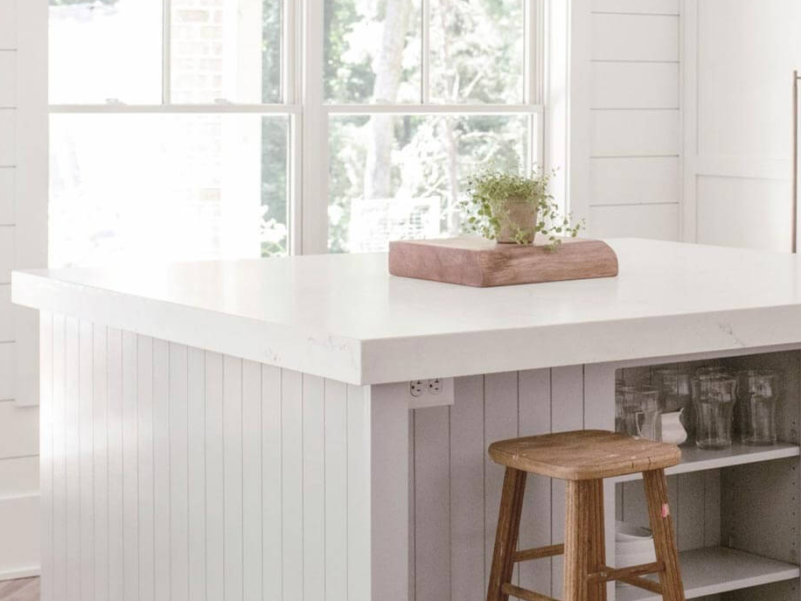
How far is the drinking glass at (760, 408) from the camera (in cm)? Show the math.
Edges: (760, 370), (759, 446)
Actual span ≈ 15.5 cm
Span in the image = sqrt((760 - 759)^2 + (446 - 370)^2) = 76 px
Focal length ≈ 1800 px
Depth = focal length * actual span / span in the image = 1800 * 15.5 / 76 = 367.1 cm
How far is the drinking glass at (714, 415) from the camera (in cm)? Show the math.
Edges: (714, 372), (714, 449)
Actual span ≈ 15.4 cm
Span in the image = 449 - 372 = 77 px
Depth = focal length * actual span / span in the image = 1800 * 15.4 / 77 = 360.0 cm
